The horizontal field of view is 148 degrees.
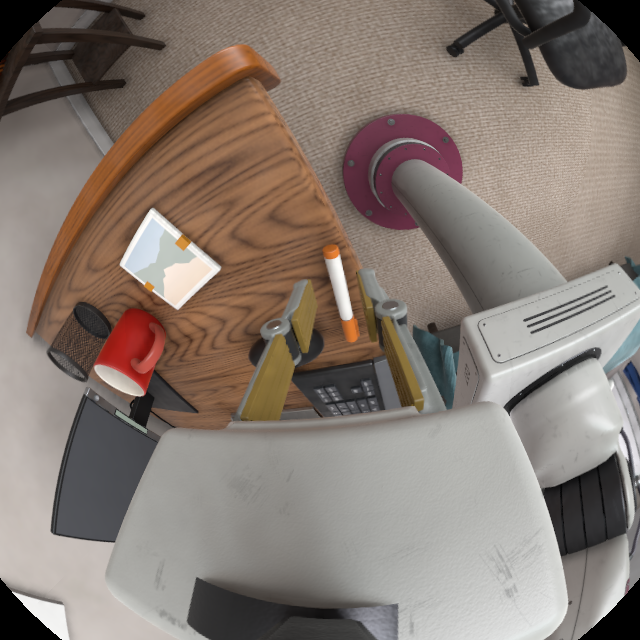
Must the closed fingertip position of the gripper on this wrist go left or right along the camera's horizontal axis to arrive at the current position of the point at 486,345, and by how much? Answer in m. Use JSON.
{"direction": "right", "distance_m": 0.147}

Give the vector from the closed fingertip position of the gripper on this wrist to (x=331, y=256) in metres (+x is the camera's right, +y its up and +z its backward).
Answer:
(-0.001, 0.041, -0.039)

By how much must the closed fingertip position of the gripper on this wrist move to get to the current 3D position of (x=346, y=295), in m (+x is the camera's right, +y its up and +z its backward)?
(0.015, 0.011, -0.075)

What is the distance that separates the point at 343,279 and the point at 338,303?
0.03m

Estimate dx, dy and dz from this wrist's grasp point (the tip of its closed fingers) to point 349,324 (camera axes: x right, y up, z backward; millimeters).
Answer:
(22, -19, -103)

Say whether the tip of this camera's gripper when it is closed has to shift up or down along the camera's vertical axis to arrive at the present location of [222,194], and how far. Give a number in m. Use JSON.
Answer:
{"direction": "up", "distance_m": 0.091}

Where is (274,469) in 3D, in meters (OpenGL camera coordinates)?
(-0.010, -0.031, -0.045)

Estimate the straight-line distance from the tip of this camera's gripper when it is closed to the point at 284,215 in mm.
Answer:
88

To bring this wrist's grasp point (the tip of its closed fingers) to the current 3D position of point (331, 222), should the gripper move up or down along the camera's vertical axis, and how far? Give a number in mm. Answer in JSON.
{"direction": "up", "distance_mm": 70}

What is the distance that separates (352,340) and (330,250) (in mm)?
126

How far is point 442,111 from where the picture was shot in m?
0.60

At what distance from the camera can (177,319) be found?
290 millimetres

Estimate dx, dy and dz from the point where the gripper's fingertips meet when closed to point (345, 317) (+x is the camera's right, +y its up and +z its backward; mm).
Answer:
(16, -11, -96)

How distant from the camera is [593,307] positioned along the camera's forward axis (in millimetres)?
149

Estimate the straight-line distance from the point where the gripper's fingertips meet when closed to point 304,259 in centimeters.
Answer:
7.7

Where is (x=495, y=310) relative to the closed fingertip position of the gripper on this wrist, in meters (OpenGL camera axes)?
(0.173, -0.004, -0.043)

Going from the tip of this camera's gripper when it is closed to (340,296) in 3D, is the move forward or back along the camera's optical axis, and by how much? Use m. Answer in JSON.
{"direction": "forward", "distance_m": 0.074}

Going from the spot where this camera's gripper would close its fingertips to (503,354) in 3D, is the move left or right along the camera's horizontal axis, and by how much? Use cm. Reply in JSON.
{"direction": "right", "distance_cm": 15.8}

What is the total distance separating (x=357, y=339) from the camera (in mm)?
320
